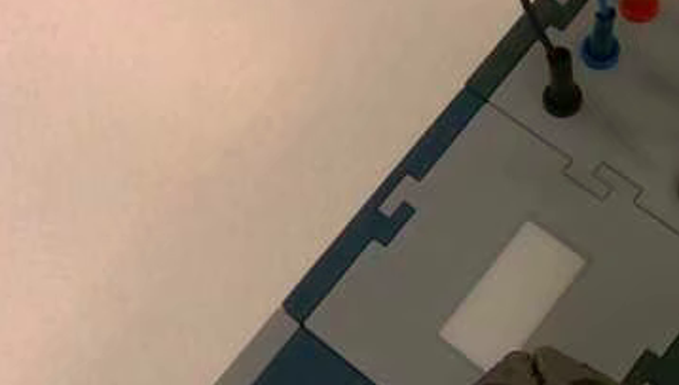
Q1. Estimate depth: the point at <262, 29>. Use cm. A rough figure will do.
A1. 42 cm

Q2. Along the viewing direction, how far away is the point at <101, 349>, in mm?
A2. 388 mm

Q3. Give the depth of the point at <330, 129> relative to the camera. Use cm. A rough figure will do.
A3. 40 cm

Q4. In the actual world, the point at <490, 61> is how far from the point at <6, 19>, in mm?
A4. 278 mm

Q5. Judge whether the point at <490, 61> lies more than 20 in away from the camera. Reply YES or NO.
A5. NO

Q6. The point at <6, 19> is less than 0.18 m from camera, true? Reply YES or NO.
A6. NO

